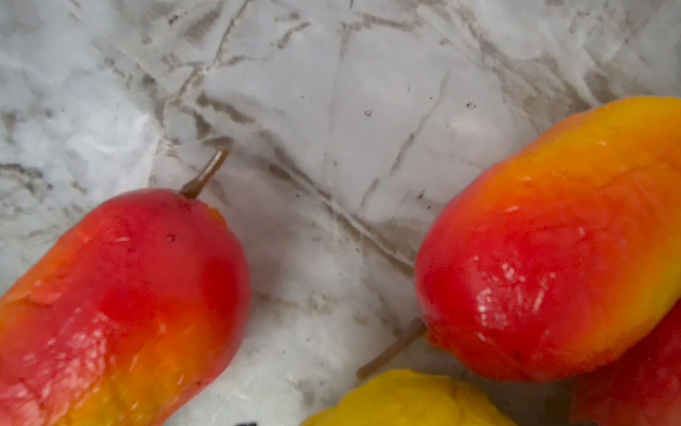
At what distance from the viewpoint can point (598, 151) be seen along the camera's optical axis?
3.69 inches

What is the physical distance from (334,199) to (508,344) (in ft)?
0.205

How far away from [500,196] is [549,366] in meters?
0.033

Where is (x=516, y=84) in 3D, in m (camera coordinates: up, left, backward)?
(0.034, -0.051, -0.133)

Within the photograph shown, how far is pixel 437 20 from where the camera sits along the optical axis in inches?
5.38

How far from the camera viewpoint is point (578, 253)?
0.297 feet

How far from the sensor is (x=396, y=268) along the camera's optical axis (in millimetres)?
137

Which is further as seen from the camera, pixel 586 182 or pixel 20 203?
pixel 20 203

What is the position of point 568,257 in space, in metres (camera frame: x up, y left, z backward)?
(-0.008, -0.044, -0.091)

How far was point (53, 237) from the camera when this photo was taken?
15.0cm

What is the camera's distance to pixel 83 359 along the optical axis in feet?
0.348

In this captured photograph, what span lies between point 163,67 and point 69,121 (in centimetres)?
2.9

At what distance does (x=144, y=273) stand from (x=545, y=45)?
115mm

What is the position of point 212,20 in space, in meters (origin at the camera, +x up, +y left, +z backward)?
(0.052, 0.036, -0.145)

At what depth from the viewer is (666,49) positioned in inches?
5.02

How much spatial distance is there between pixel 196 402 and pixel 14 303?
0.052 m

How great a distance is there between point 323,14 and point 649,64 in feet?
0.313

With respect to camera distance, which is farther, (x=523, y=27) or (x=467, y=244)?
(x=523, y=27)

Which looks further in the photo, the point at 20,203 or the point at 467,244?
the point at 20,203

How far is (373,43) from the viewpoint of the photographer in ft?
0.456

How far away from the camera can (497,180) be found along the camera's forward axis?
102 mm
